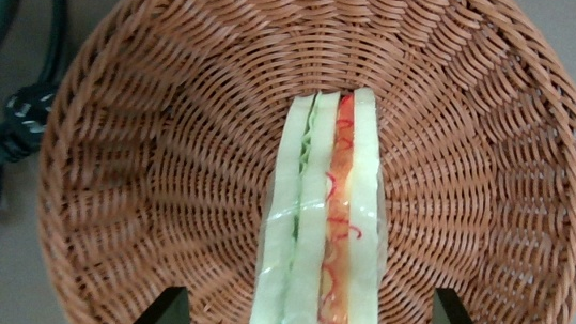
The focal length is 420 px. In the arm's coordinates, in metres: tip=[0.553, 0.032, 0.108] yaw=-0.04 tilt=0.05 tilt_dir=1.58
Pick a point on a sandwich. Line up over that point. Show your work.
Sandwich: at (321, 252)
Where the gripper would land: (314, 293)
Gap right in the image ≈ 0.002 m
Gap up in the image ≈ 0.013 m
Image right, in the arm's axes = (cos(yaw), sin(yaw)) = (cos(-0.04), sin(-0.04)) = (0.999, -0.040)
Image up, in the arm's axes = (-sin(yaw), cos(yaw)) = (0.040, 0.999)
Move = gap right · image right + gap up · image up = 0.002 · (0.999, -0.040) + 0.013 · (0.040, 0.999) = (0.003, 0.013) m
New position = tip + move = (0.553, 0.032) + (0.003, 0.013) = (0.556, 0.045) m
Length of the move = √(0.003² + 0.013²) = 0.013 m
Lined up already (within 0.02 m)? 0.013 < 0.02, so yes
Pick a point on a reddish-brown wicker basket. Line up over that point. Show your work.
Reddish-brown wicker basket: at (470, 112)
Where the gripper would land: (314, 293)
Gap right in the image ≈ 0.089 m
Gap up in the image ≈ 0.070 m
Image right, in the arm's axes = (cos(yaw), sin(yaw)) = (cos(-0.04), sin(-0.04)) = (0.999, -0.040)
Image up, in the arm's axes = (-sin(yaw), cos(yaw)) = (0.040, 0.999)
Move = gap right · image right + gap up · image up = 0.089 · (0.999, -0.040) + 0.070 · (0.040, 0.999) = (0.092, 0.066) m
New position = tip + move = (0.553, 0.032) + (0.092, 0.066) = (0.645, 0.098) m
Length of the move = √(0.092² + 0.066²) = 0.113 m
Lined up already (within 0.02 m)? 0.113 ≥ 0.02, so no
